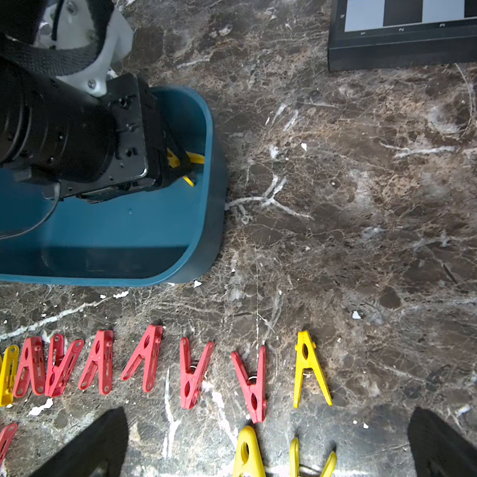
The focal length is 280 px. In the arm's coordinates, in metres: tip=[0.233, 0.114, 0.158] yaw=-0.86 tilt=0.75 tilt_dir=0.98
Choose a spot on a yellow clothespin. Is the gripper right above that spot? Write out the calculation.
Yellow clothespin: at (305, 349)
Going straight down, the gripper lands at: (310, 371)
Offset right in the image ≈ -0.003 m
Offset up in the image ≈ 0.016 m
Image right, in the arm's axes = (cos(yaw), sin(yaw)) = (cos(-0.86), sin(-0.86)) = (0.652, -0.758)
Image up, in the arm's axes = (-sin(yaw), cos(yaw)) = (0.758, 0.652)
Move = offset right × image right + offset up × image up = -0.003 × (0.652, -0.758) + 0.016 × (0.758, 0.652) = (0.010, 0.013) m
Target = tip + move = (0.233, 0.114) + (0.010, 0.013) = (0.243, 0.127) m
Distance to move = √(0.010² + 0.013²) = 0.016 m
Lined up (within 0.02 m)? 0.016 < 0.02, so yes
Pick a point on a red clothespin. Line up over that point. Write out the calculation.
Red clothespin: at (145, 352)
Going straight down, the gripper lands at: (310, 371)
Offset right in the image ≈ -0.150 m
Offset up in the image ≈ 0.011 m
Image right, in the arm's axes = (cos(yaw), sin(yaw)) = (cos(-0.86), sin(-0.86)) = (0.652, -0.758)
Image up, in the arm's axes = (-sin(yaw), cos(yaw)) = (0.758, 0.652)
Move = offset right × image right + offset up × image up = -0.150 × (0.652, -0.758) + 0.011 × (0.758, 0.652) = (-0.089, 0.121) m
Target = tip + move = (0.233, 0.114) + (-0.089, 0.121) = (0.144, 0.235) m
Distance to move = √((-0.089)² + 0.121²) = 0.150 m
Lined up before the move (within 0.02 m)? 0.150 ≥ 0.02, so no
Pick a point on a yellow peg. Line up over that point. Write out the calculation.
Yellow peg: at (2, 370)
Going straight down, the gripper lands at: (310, 371)
Offset right in the image ≈ -0.318 m
Offset up in the image ≈ -0.008 m
Image right, in the arm's axes = (cos(yaw), sin(yaw)) = (cos(-0.86), sin(-0.86)) = (0.652, -0.758)
Image up, in the arm's axes = (-sin(yaw), cos(yaw)) = (0.758, 0.652)
Move = offset right × image right + offset up × image up = -0.318 × (0.652, -0.758) + (-0.008) × (0.758, 0.652) = (-0.213, 0.236) m
Target = tip + move = (0.233, 0.114) + (-0.213, 0.236) = (0.020, 0.350) m
Distance to move = √((-0.213)² + 0.236²) = 0.318 m
Lined up before the move (within 0.02 m)? 0.318 ≥ 0.02, so no
